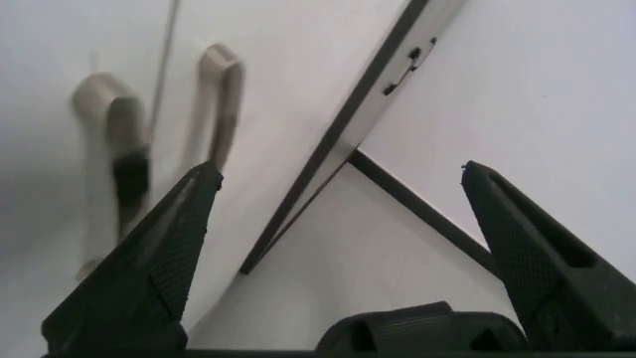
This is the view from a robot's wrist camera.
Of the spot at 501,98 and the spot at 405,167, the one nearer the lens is the spot at 501,98.
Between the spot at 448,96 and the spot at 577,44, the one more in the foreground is the spot at 577,44.
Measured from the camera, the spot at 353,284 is 90.5 cm away.
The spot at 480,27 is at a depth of 81.6 cm.
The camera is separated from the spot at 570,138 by 85.5 cm.
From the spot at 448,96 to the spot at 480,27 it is 18.7 cm.
